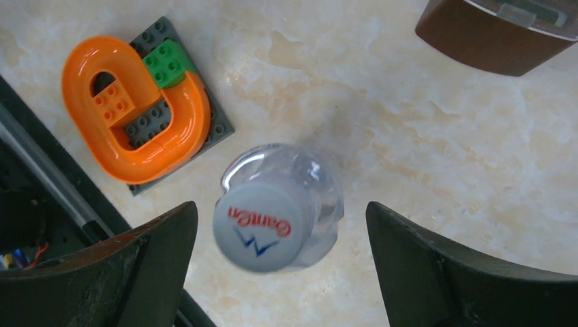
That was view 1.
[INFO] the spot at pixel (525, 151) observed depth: 24.0 centimeters
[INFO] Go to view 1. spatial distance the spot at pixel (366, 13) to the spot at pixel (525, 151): 17.5 centimeters
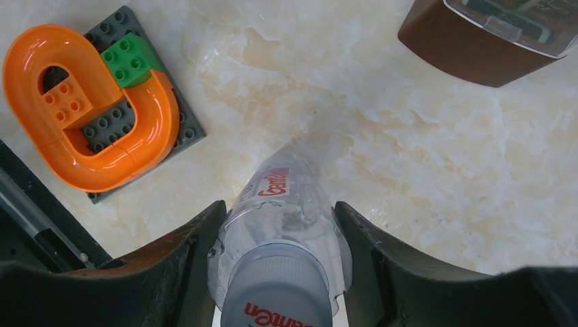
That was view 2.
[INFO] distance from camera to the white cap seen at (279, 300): 7.9 centimeters
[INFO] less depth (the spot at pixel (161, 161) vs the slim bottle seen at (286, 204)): The slim bottle seen at (286, 204)
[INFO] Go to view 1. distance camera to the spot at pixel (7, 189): 32.2 centimeters
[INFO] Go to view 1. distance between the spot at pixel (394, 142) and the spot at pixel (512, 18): 11.6 centimeters
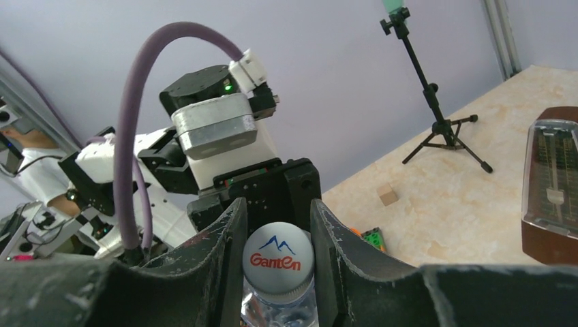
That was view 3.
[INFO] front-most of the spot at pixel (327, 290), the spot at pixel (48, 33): The spot at pixel (327, 290)
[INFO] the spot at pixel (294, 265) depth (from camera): 11.5 centimeters
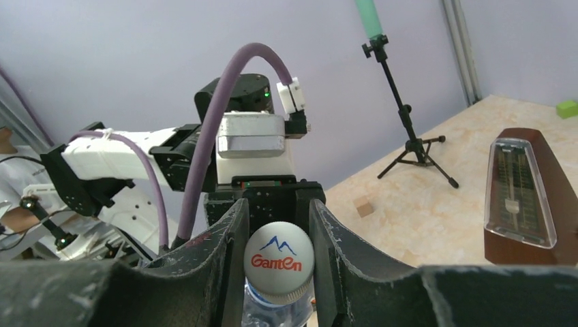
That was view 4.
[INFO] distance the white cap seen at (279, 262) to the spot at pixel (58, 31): 76.0 centimeters
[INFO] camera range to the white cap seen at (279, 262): 11.5 centimeters
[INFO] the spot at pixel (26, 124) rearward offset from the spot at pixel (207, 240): 55.4 centimeters
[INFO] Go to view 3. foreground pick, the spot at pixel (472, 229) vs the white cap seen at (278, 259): The white cap seen at (278, 259)
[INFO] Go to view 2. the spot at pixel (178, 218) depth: 27.8 centimeters
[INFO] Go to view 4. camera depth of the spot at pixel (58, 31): 61.0 centimeters
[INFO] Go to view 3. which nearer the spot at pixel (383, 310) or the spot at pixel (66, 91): The spot at pixel (383, 310)
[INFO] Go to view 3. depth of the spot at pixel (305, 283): 11.4 centimeters
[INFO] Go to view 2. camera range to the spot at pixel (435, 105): 24.0 centimeters
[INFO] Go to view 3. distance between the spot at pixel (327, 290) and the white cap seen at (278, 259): 2.7 centimeters
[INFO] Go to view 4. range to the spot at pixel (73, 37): 61.9 centimeters
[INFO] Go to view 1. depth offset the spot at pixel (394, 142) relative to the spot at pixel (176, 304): 14.0 centimeters
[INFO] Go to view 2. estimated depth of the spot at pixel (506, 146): 23.9 centimeters
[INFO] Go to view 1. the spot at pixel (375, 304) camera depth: 27.8 centimeters
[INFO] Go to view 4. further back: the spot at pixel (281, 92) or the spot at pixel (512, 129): The spot at pixel (512, 129)
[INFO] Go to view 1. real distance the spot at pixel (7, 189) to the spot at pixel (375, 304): 41.1 centimeters
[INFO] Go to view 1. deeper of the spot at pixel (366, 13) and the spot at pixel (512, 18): The spot at pixel (366, 13)
